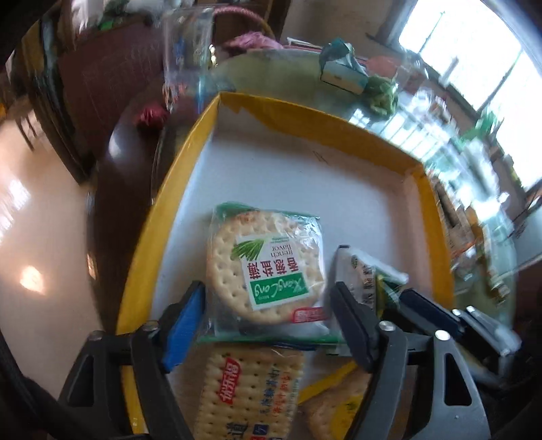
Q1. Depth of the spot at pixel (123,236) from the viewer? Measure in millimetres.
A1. 148 millimetres.

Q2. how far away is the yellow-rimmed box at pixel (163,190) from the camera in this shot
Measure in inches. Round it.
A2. 4 inches.

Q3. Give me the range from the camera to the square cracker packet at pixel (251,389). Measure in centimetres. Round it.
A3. 9 centimetres.

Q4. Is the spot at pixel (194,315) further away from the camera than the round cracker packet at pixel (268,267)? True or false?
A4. False.

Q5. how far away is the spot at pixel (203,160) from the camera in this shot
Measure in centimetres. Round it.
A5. 15 centimetres.

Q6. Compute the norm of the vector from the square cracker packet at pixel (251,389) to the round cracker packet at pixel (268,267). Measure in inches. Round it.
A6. 3 inches.

